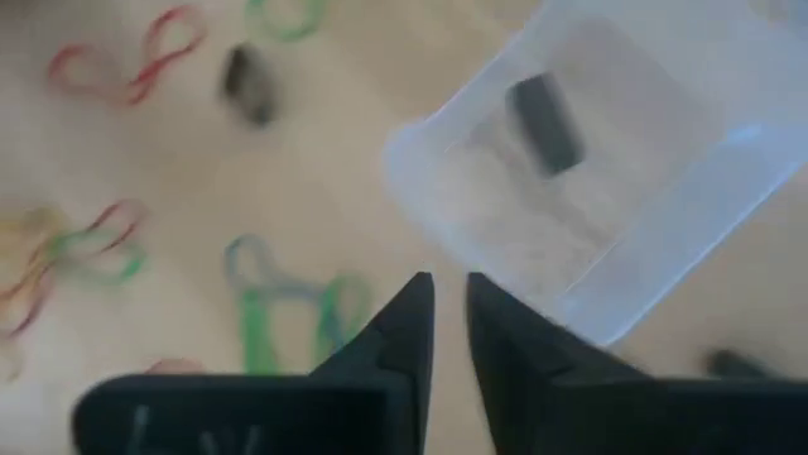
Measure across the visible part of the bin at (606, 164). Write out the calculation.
Physical size ≈ 18.4 cm
Opposite edges: (528, 23), (728, 234)
Size in pixels = √((728 − 528)² + (234 − 23)²) = 291 px
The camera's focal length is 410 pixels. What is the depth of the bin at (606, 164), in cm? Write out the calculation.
Depth = focal length × physical size / size in pixels = 410 × 18.4 / 291 = 25.9 cm
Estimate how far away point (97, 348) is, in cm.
30.2
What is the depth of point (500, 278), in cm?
26.6
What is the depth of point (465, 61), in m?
0.279
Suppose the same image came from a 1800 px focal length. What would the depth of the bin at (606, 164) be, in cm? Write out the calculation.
Depth = focal length × physical size / size in pixels = 1800 × 18.4 / 291 = 113.8 cm
